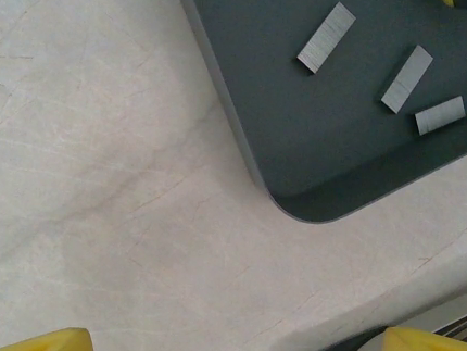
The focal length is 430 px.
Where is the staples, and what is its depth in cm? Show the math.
Position in the image: (327, 36)
Edges: (305, 66), (347, 10)
Apparent size = sqrt((347 - 305)^2 + (66 - 10)^2) = 70 px
Actual size: about 3.6 cm
Depth = focal length * actual size / apparent size = 430 * 3.6 / 70 = 22.1 cm
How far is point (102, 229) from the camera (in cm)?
19.8
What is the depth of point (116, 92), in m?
0.195
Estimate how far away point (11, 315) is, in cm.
19.0
